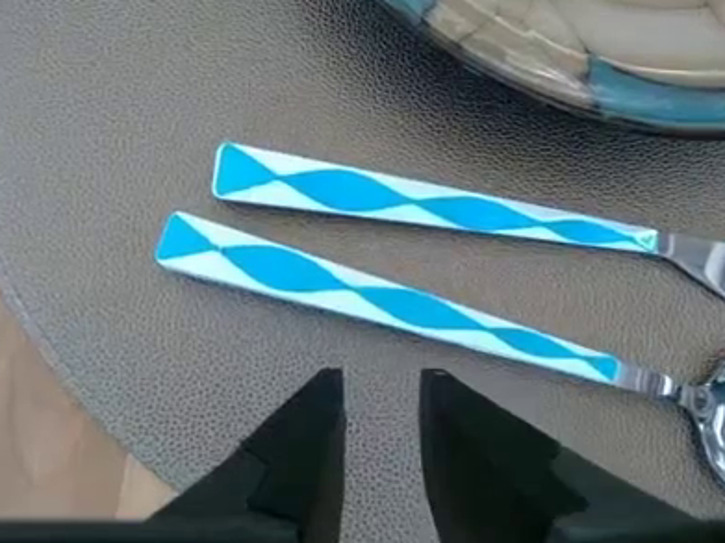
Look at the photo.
hmm, the knife located at 425,204... left of my hand or right?
A) left
B) right

B

Give me the fingertip distance to the spoon located at 386,306.
A) 139 millimetres
B) 53 millimetres
C) 85 millimetres
D) 32 millimetres

B

Looking at the wrist feed, should the fingers be moved up or down to point at the knife located at 425,204?
A) down
B) up

B

